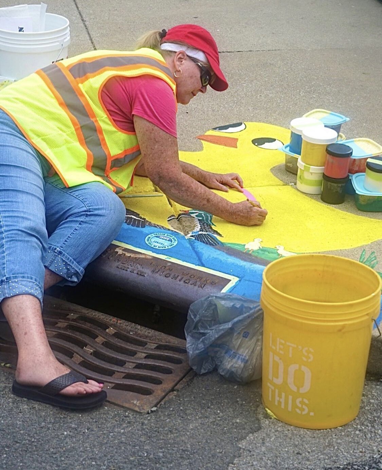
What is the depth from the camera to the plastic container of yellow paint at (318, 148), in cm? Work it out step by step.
Edge pixels: (318, 125), (318, 166)
True size across the view ≈ 21.7 cm
Size in pixels = 166 − 125 = 41 px
Focal length ≈ 650 px
Depth = focal length × true size / size in pixels = 650 × 21.7 / 41 = 344.0 cm
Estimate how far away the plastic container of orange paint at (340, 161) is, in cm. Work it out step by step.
Edge pixels: (338, 143), (338, 179)
True size across the view ≈ 18.5 cm
Size in pixels = 179 − 143 = 36 px
Depth = focal length × true size / size in pixels = 650 × 18.5 / 36 = 334.0 cm
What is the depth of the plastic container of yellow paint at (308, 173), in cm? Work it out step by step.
Edge pixels: (300, 157), (300, 191)
True size across the view ≈ 18.3 cm
Size in pixels = 191 − 157 = 34 px
Depth = focal length × true size / size in pixels = 650 × 18.3 / 34 = 349.9 cm
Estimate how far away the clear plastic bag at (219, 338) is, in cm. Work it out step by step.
Edge pixels: (227, 293), (227, 379)
True size across the view ≈ 30.1 cm
Size in pixels = 379 − 293 = 86 px
Depth = focal length × true size / size in pixels = 650 × 30.1 / 86 = 227.5 cm
